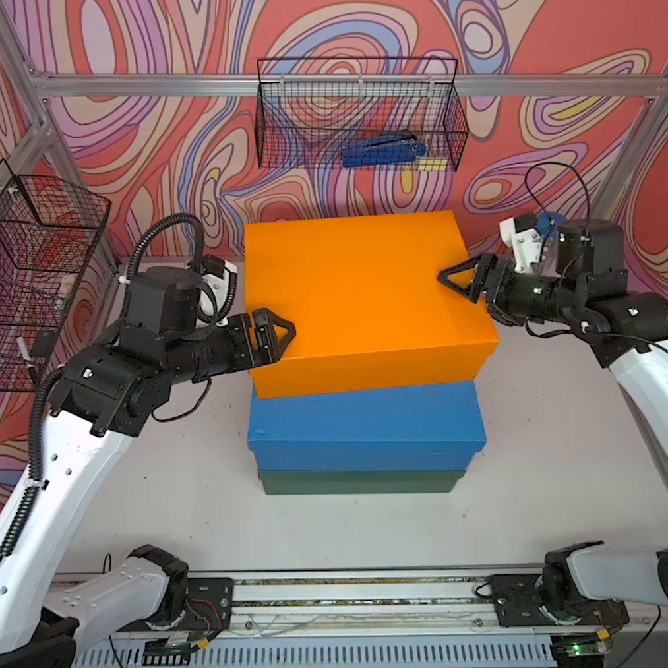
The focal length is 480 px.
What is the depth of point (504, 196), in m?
1.14
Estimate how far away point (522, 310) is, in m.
0.63
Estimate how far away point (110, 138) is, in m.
1.01
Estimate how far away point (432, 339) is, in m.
0.65
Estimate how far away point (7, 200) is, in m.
0.81
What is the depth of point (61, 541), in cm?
40.4
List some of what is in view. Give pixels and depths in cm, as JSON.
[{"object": "green shoebox", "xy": [275, 481], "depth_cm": 80.3}, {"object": "blue stapler in basket", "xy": [409, 148], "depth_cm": 87.9}]
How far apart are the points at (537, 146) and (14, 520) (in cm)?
109.2
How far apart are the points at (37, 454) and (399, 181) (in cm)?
91.8
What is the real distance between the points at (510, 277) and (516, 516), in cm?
47.3
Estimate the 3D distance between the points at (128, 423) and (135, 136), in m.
0.77
